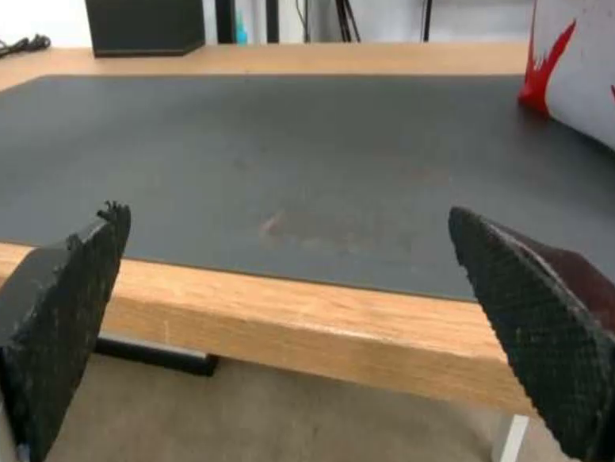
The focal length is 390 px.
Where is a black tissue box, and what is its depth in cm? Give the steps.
Location: (152, 21)
Edge pixels: (90, 26), (203, 17)
Apparent size = sqrt((203 - 90)^2 + (26 - 17)^2) = 113 px
Real size ≈ 22.2 cm
Distance from the camera = focal length * real size / apparent size = 390 * 22.2 / 113 = 76.6 cm
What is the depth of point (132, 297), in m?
0.24
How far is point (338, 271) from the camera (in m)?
0.24
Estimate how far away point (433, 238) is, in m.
0.26
